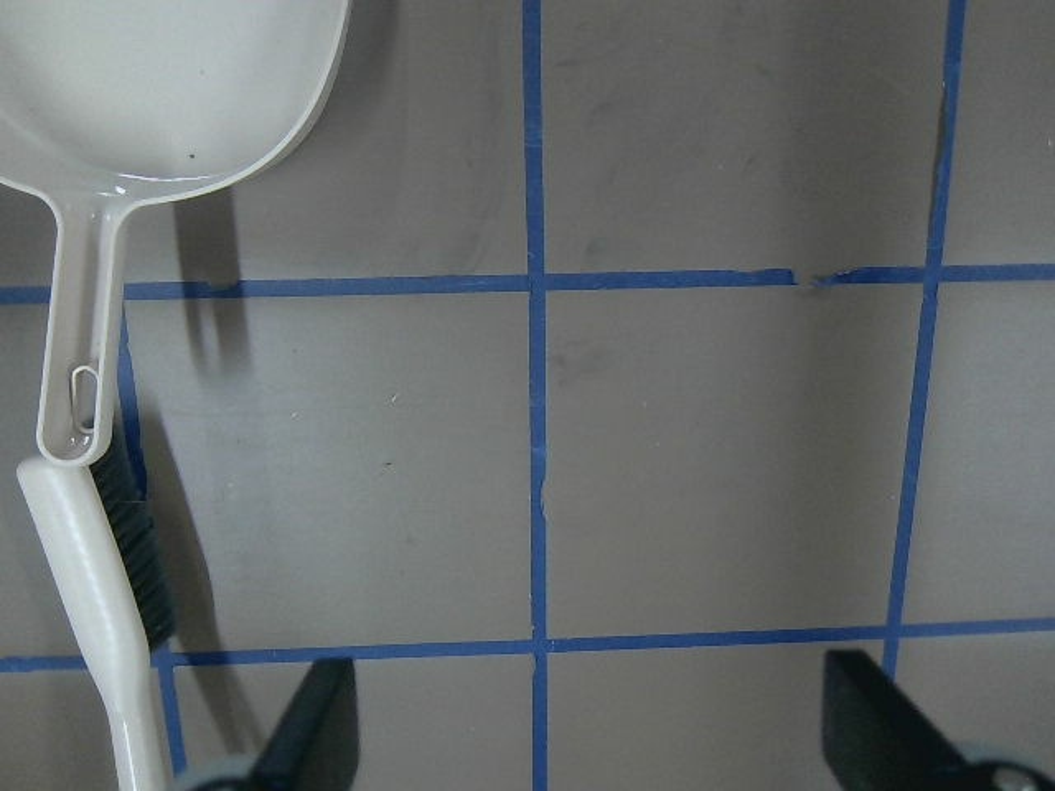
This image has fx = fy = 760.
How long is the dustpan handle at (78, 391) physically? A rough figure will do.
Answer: Somewhere around 0.13m.
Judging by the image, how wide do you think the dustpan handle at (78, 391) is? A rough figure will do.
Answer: Something like 0.03m.
